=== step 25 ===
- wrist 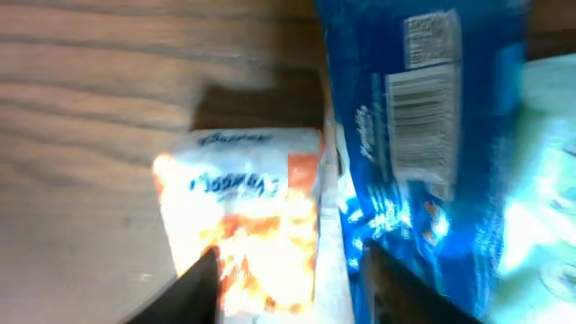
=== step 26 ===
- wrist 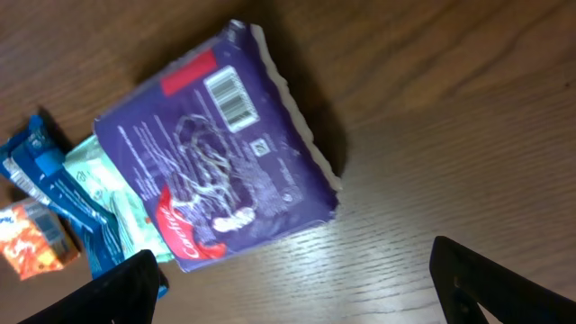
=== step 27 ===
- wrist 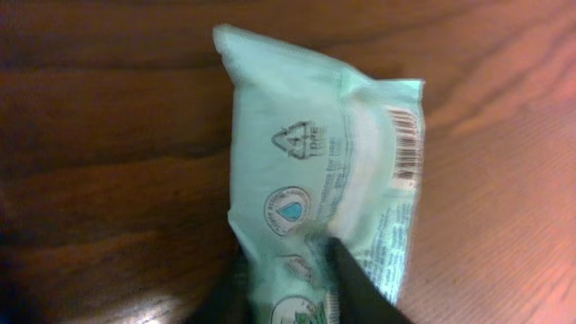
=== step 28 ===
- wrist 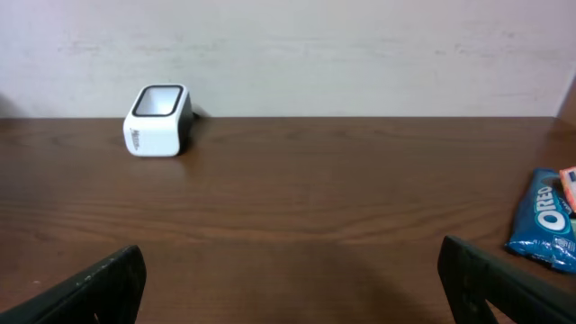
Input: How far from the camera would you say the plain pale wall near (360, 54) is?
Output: About 549 mm
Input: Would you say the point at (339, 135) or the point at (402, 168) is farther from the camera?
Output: The point at (339, 135)
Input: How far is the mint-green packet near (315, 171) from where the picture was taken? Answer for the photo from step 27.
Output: About 80 mm
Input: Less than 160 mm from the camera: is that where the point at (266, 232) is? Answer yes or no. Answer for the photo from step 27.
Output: Yes
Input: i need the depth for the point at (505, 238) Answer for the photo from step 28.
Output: About 321 mm
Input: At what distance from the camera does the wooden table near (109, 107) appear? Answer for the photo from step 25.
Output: About 118 mm
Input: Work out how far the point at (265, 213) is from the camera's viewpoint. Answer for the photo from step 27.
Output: About 78 mm
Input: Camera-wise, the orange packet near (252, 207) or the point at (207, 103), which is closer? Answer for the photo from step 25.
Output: The orange packet near (252, 207)
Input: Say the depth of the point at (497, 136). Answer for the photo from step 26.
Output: About 191 mm
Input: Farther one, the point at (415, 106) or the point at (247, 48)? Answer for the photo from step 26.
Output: The point at (415, 106)
